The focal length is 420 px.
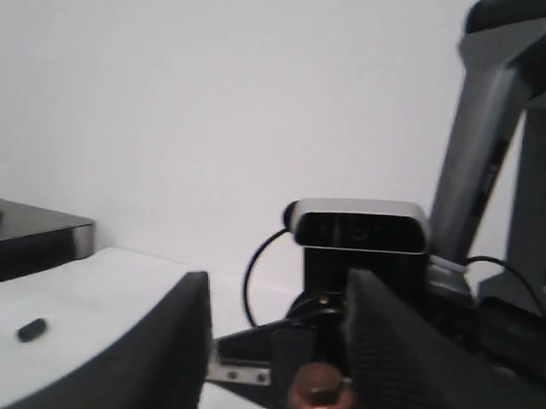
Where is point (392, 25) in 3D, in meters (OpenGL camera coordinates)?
(0.205, 0.278, -0.731)

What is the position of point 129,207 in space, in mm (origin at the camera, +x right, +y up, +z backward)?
(-306, -44, -896)

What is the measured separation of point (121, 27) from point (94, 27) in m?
0.062

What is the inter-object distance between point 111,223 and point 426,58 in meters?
0.706

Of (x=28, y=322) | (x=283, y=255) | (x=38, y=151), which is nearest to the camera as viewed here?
(x=28, y=322)

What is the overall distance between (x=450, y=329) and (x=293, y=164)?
535mm

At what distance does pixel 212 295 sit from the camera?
0.731 m

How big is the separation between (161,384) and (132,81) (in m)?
0.866

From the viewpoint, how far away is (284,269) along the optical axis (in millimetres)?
814

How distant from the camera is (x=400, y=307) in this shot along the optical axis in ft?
0.306

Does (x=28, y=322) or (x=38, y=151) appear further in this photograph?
(x=38, y=151)

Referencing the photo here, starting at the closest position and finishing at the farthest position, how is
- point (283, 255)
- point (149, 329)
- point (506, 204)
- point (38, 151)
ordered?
point (149, 329)
point (506, 204)
point (283, 255)
point (38, 151)

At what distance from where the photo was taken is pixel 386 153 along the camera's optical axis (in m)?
0.757

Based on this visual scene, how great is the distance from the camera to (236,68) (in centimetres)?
80.7

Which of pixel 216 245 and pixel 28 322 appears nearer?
pixel 28 322

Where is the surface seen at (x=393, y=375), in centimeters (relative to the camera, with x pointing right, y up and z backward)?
(2.2, -3.5, -7.9)

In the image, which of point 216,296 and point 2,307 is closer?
point 2,307

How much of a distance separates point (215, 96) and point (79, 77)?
301mm

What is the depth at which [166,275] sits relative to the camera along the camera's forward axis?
2.594 feet

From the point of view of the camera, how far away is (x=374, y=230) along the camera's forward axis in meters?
0.223

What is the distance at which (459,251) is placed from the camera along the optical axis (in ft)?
1.105

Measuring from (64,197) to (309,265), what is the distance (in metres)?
0.844

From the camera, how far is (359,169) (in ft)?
2.529
